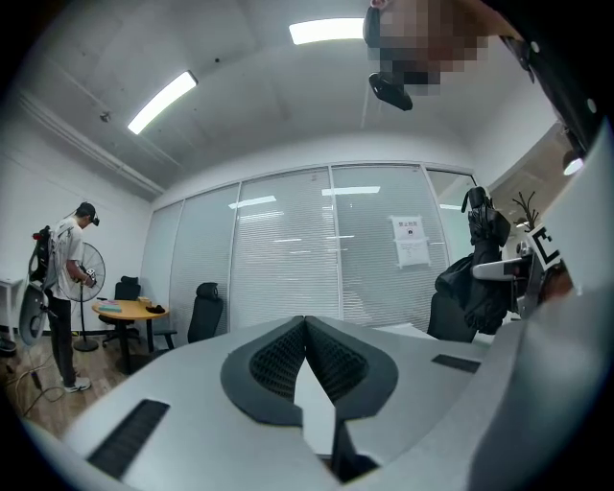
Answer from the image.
How far apart are the surface at (181,292) and the surface at (258,243) in real space, point to point in feet? A rough figure will do. Answer: Close to 4 ft.
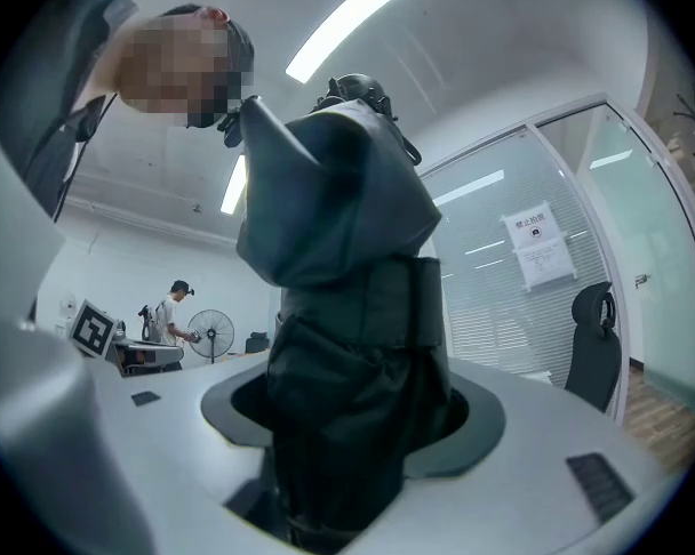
How far apart are the surface at (460,145) and the surface at (232,234) in real space, point to point in feet? A rough figure will do. Answer: Close to 13 ft.
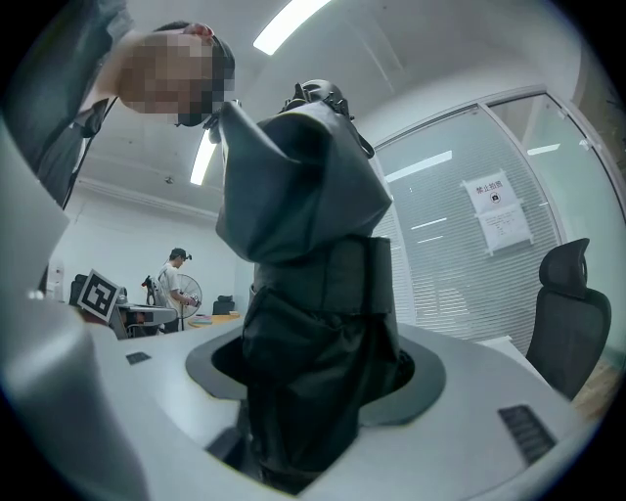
How far apart are the surface at (212,187) and the surface at (394,230) in real space, point to point in feet? A rough figure will do. Answer: Close to 10 ft.
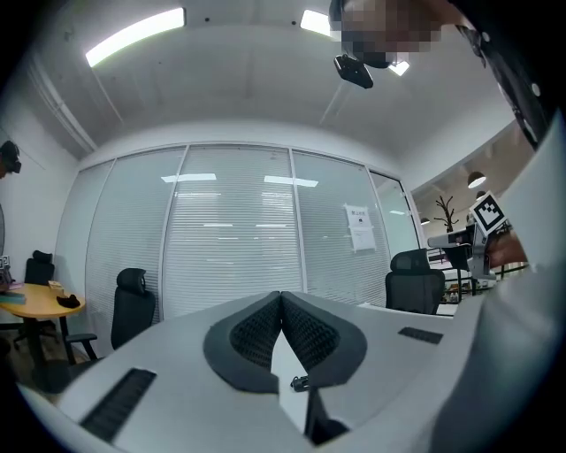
How far apart are the surface at (210,280) and the surface at (295,140) in real space, point to point in feet? A rough figure will do. Answer: Close to 5 ft.
